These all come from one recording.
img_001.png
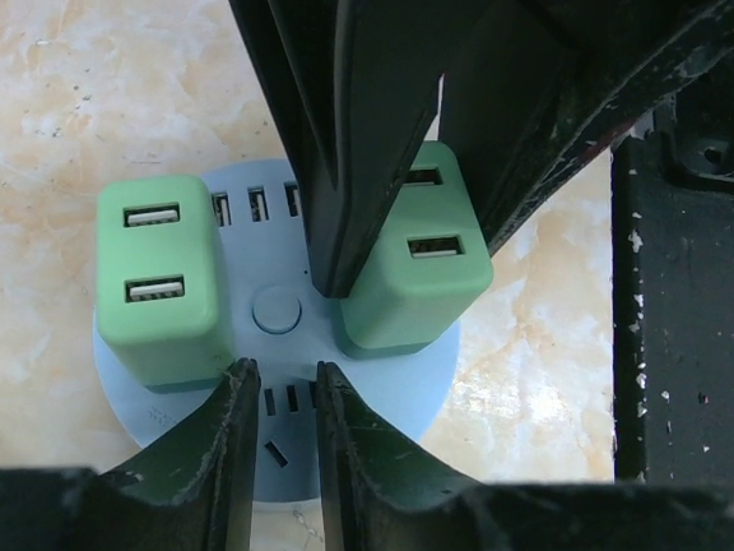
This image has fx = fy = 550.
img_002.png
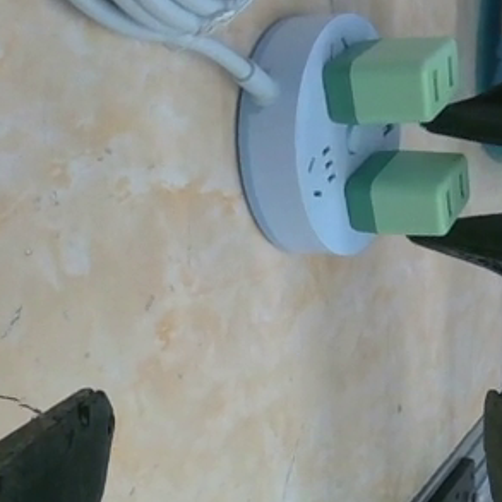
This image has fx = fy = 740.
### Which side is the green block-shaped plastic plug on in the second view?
right

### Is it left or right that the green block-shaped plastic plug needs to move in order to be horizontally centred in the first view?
right

